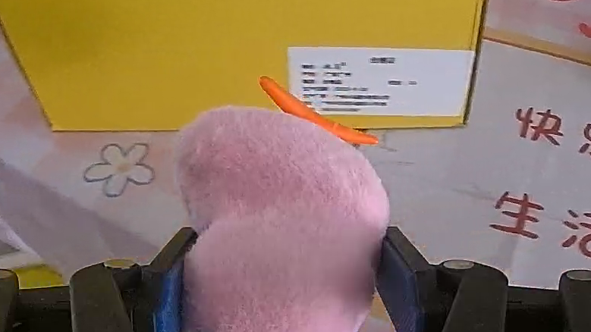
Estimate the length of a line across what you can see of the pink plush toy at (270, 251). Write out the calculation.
Actual size ≈ 4.1 cm
Endpoints: (190, 251), (379, 251)
Apparent size = 379 - 190 = 189 px
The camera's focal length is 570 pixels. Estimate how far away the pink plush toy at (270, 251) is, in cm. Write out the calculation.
Distance from the camera = focal length * actual size / apparent size = 570 * 4.1 / 189 = 12.4 cm
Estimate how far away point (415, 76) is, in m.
0.266
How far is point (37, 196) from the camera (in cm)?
30.0
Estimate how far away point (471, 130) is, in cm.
28.8
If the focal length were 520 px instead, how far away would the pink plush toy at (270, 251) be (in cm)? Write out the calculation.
Distance from the camera = focal length * actual size / apparent size = 520 * 4.1 / 189 = 11.3 cm
